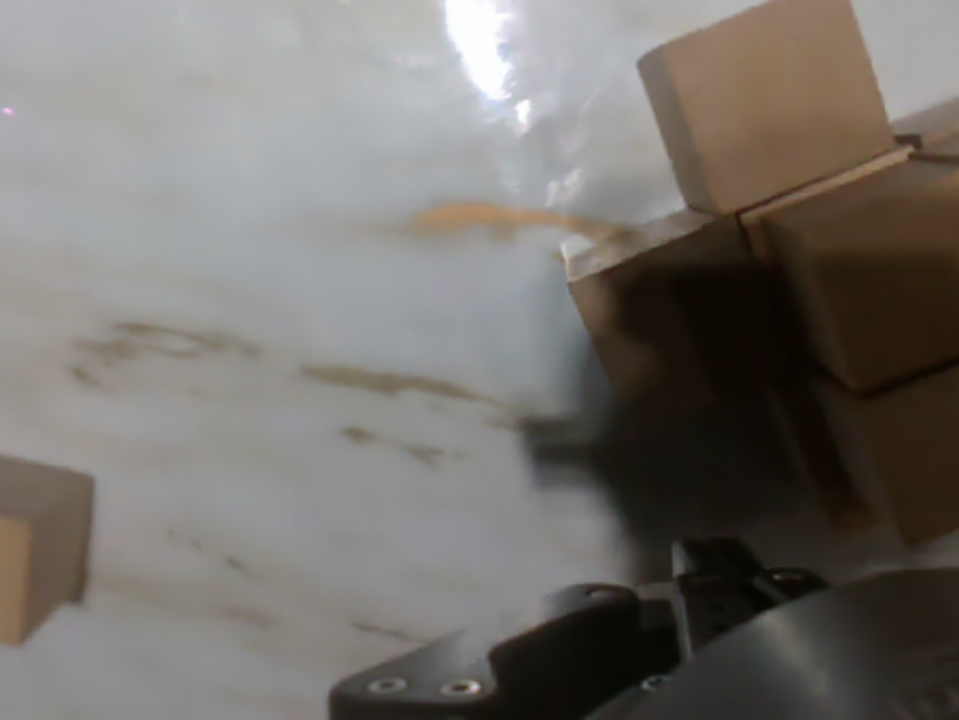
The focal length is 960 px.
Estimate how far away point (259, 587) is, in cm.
39.6
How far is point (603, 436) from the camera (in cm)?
38.3
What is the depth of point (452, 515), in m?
0.390
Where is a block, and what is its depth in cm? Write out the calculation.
Pixel: (760, 83)
Edge pixels: (736, 18), (800, 185)
Span in pixels = sqrt((800 - 736)**2 + (185 - 18)**2) = 179 px
Actual span ~ 5.4 cm
Depth = focal length * actual span / span in pixels = 960 * 5.4 / 179 = 29.0 cm
